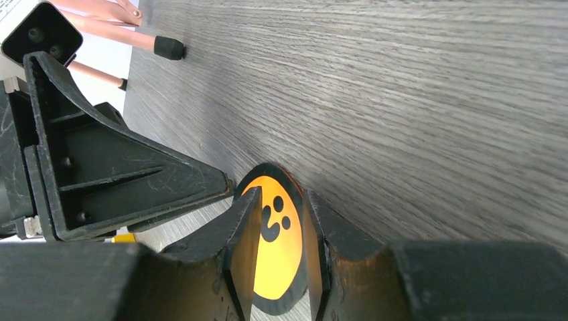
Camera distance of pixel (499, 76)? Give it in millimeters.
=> About 94 millimeters.
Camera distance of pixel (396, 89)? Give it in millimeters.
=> About 120 millimeters.
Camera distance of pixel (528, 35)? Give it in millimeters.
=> About 89 millimeters.
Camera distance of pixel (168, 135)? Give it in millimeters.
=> About 308 millimeters.
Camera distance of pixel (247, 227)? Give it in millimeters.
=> About 102 millimeters.
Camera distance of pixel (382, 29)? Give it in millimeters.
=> About 126 millimeters.
